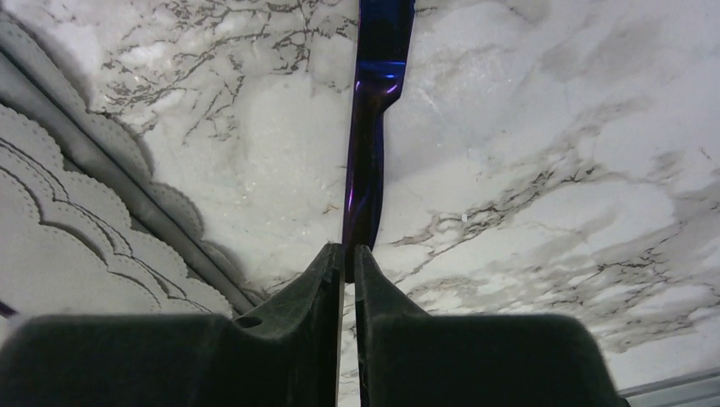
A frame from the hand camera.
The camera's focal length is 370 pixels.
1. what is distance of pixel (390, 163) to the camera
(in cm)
16.5 centimetres
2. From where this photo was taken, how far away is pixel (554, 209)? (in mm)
180 millimetres
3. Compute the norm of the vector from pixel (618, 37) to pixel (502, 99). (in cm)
4.6 centimetres
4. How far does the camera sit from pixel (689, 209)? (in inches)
7.1 inches
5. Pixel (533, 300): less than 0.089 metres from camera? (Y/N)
N
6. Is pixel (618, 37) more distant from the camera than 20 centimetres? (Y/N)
N
